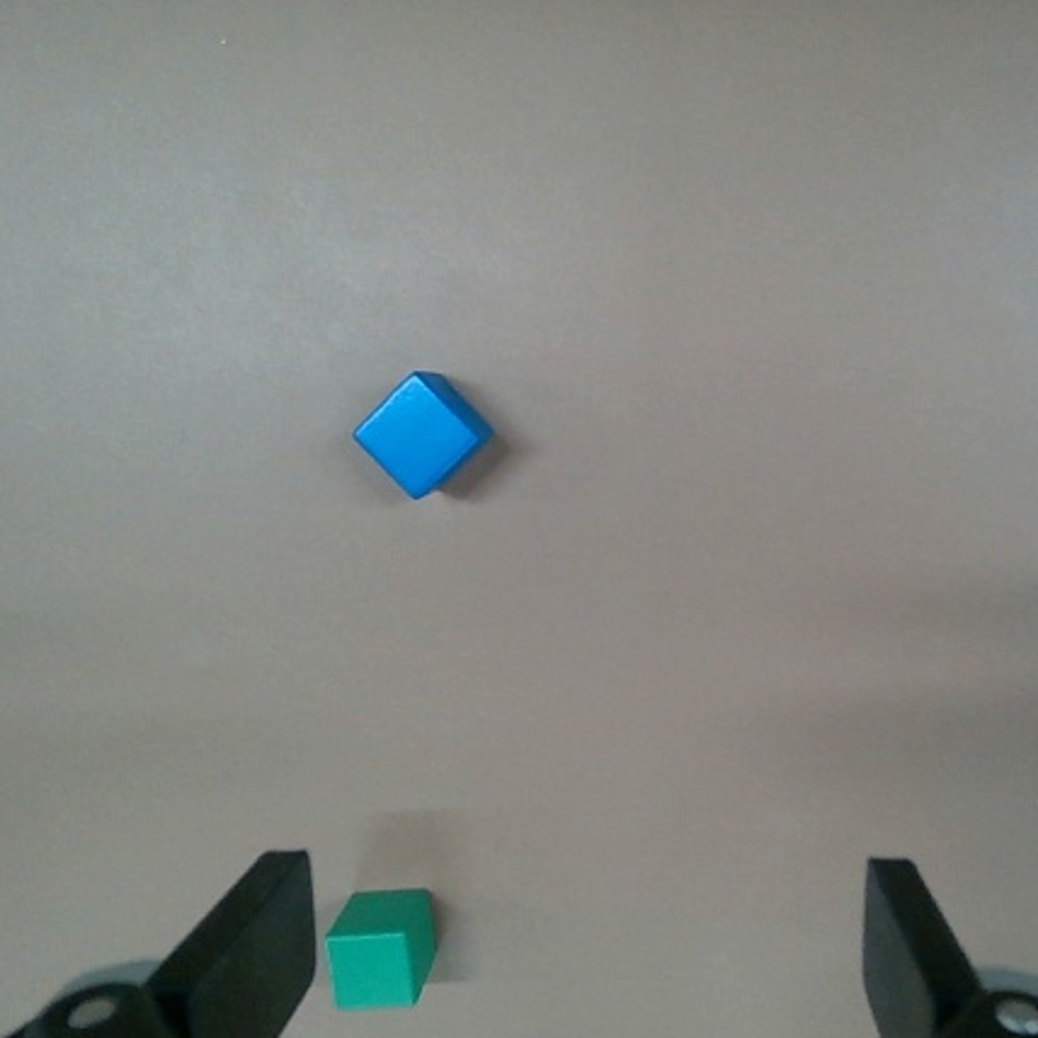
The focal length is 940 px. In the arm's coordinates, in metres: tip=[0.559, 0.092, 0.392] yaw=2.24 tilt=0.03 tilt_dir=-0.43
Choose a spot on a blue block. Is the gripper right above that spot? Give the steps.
Blue block: at (425, 428)
Where the gripper would land: (651, 555)
Gap right in the image ≈ -0.117 m
Gap up in the image ≈ 0.077 m
Image right, in the arm's axes = (cos(yaw), sin(yaw)) = (cos(2.24), sin(2.24)) = (-0.620, 0.784)
Image up, in the arm's axes = (-sin(yaw), cos(yaw)) = (-0.784, -0.620)
Move = gap right × image right + gap up × image up = -0.117 × (-0.620, 0.784) + 0.077 × (-0.784, -0.620) = (0.012, -0.139) m
Target = tip + move = (0.559, 0.092) + (0.012, -0.139) = (0.571, -0.047) m
Distance to move = √(0.012² + (-0.139)²) = 0.140 m
Lined up (within 0.02 m)? 0.140 ≥ 0.02, so no
